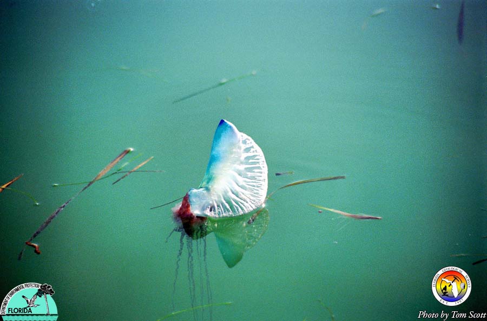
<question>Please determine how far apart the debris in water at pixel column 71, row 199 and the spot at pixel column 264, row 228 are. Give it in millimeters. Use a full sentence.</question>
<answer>The estimated distance from the spot at pixel column 264, row 228 to the debris in water at pixel column 71, row 199 is 248 mm.</answer>
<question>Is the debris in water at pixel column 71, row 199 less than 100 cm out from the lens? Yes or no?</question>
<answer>yes</answer>
